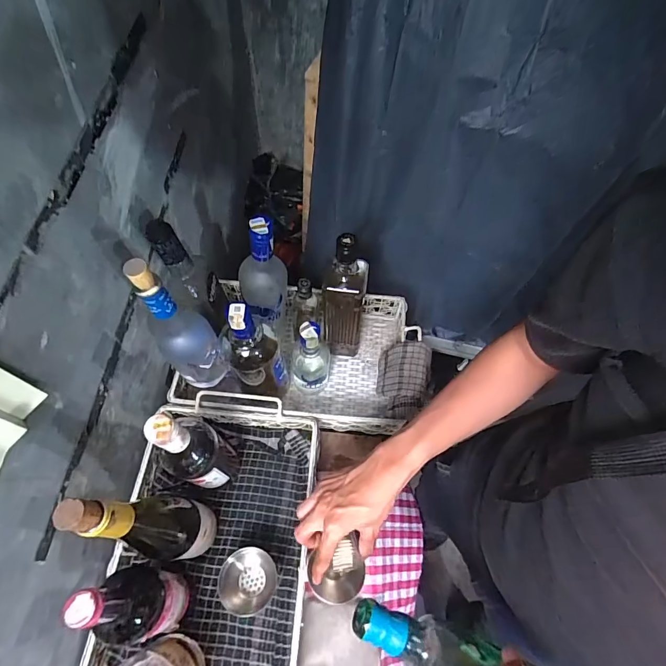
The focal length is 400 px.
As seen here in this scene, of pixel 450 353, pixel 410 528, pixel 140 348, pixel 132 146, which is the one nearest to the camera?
pixel 132 146

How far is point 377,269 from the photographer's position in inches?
31.13

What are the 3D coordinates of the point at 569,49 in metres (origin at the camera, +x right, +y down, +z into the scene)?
(0.276, -0.330, 0.462)

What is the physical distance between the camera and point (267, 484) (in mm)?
645

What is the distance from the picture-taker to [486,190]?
635 millimetres

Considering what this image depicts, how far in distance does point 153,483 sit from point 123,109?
1.684ft

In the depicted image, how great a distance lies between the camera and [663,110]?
18.61 inches

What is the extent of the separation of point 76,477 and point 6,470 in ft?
0.361

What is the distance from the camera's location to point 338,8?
454 mm

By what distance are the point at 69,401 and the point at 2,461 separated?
0.301ft

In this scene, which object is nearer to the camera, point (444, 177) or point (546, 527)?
point (546, 527)

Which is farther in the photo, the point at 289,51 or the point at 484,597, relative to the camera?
the point at 289,51

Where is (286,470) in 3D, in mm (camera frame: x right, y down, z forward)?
(-76, 227, 654)

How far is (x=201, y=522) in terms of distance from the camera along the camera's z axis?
0.544m

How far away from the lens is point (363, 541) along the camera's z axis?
478mm

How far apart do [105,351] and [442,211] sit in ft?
1.810

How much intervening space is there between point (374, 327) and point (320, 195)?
0.272 metres

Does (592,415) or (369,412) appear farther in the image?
(369,412)

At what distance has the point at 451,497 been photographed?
61.5 cm

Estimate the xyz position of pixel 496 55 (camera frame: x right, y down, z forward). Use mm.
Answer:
(198, -337, 482)

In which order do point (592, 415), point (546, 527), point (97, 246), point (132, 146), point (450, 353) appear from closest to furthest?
point (592, 415), point (546, 527), point (97, 246), point (132, 146), point (450, 353)

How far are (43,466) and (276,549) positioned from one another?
1.136 feet

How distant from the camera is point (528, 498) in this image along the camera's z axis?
36.4cm
